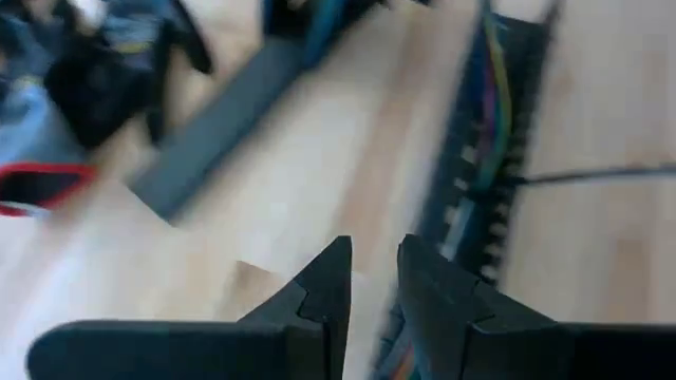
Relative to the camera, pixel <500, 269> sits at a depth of 9.0 in.
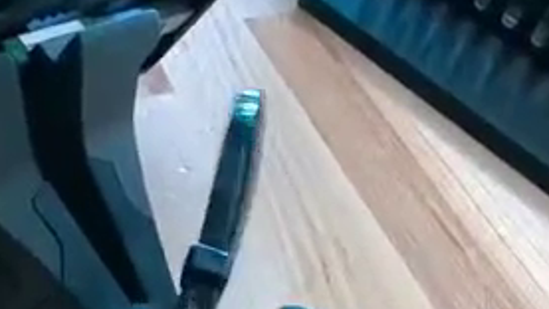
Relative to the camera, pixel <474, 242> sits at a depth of 8.8 in.
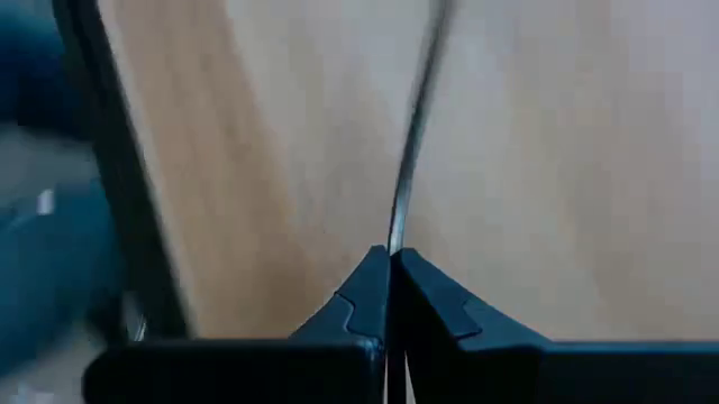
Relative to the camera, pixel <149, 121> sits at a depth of 5.7 in.
